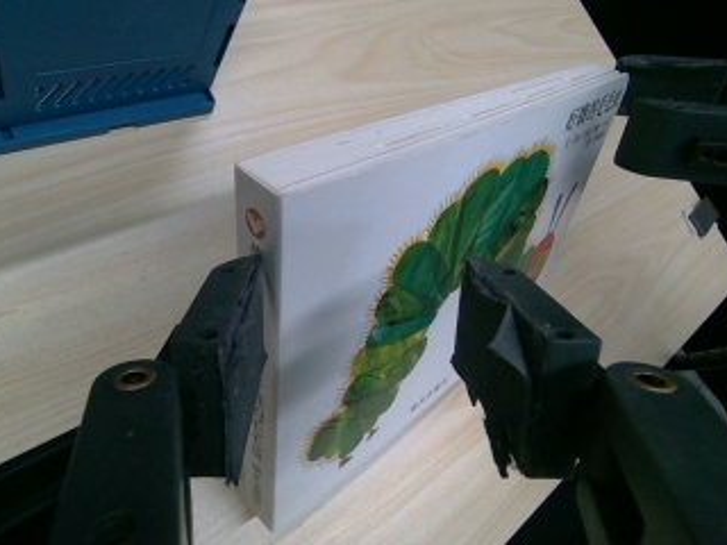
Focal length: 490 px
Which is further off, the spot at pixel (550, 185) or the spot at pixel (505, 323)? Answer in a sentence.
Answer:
For the spot at pixel (550, 185) versus the spot at pixel (505, 323), the deeper object is the spot at pixel (550, 185).
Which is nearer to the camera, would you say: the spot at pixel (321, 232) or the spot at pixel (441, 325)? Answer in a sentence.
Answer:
In the comparison between the spot at pixel (321, 232) and the spot at pixel (441, 325), the closer to the camera is the spot at pixel (321, 232).
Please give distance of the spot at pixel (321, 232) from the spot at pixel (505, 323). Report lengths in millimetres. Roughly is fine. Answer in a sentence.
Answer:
The Euclidean distance from the spot at pixel (321, 232) to the spot at pixel (505, 323) measures 36 mm.
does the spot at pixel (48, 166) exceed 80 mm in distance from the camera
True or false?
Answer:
true
